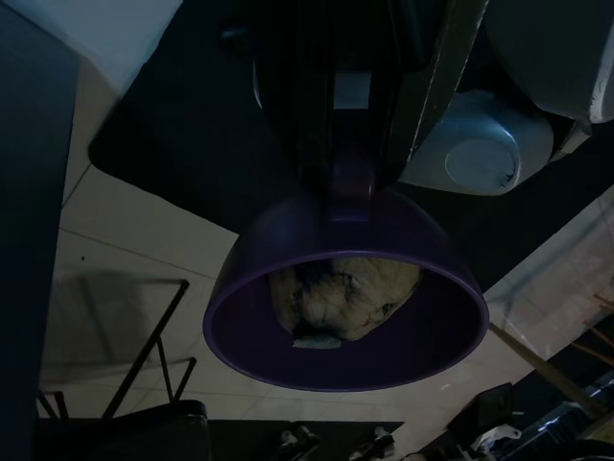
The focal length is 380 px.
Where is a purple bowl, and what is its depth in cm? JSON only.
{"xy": [439, 326], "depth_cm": 14.1}
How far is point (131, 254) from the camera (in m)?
0.920
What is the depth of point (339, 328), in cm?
13.5
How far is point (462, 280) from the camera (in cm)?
9.4
